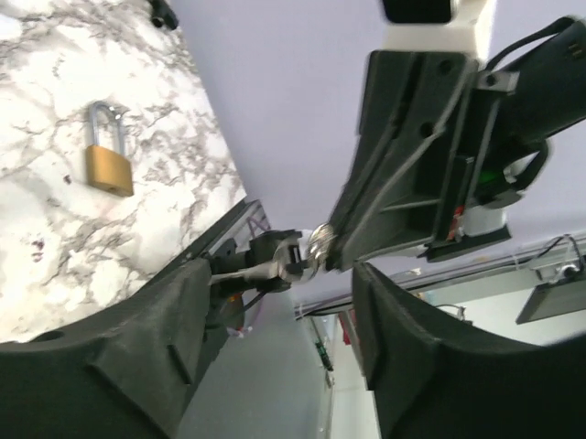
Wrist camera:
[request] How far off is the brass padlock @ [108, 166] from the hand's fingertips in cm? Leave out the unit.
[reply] 32.9
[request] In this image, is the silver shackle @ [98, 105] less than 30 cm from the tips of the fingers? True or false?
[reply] False
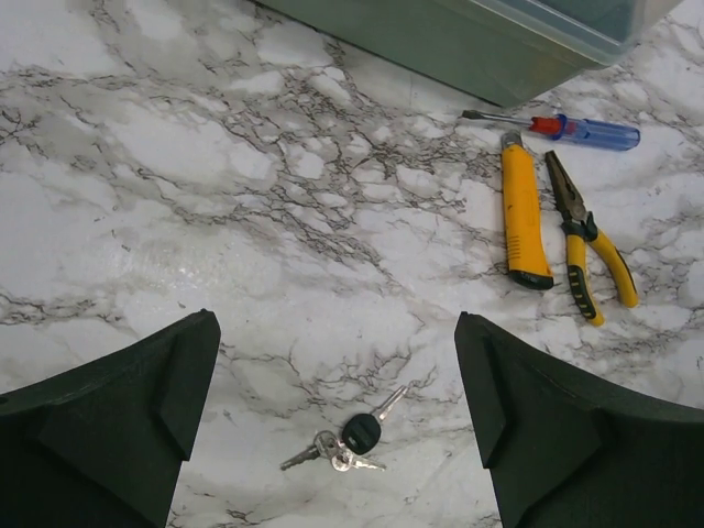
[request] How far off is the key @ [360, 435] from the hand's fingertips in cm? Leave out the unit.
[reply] 20.2
